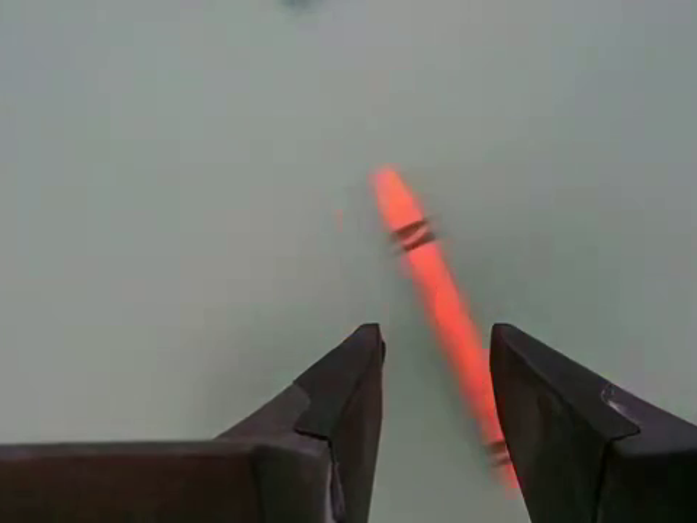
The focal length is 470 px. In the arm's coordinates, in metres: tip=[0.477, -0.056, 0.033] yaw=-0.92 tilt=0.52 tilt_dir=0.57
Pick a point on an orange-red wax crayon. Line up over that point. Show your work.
Orange-red wax crayon: pixel (440, 313)
Where the gripper would land: (421, 348)
Offset right in the image ≈ 0.006 m
Offset up in the image ≈ 0.010 m
Image right, in the arm's axes = (cos(yaw), sin(yaw)) = (cos(-0.92), sin(-0.92)) = (0.606, -0.796)
Image up, in the arm's axes = (-sin(yaw), cos(yaw)) = (0.796, 0.606)
Move = offset right * image right + offset up * image up = 0.006 * (0.606, -0.796) + 0.010 * (0.796, 0.606) = (0.012, 0.001) m
Goal = tip + move = (0.477, -0.056) + (0.012, 0.001) = (0.489, -0.055) m
Length of the move = sqrt(0.012^2 + 0.001^2) = 0.012 m
Lined up already (within 0.02 m)? 0.012 < 0.02, so yes
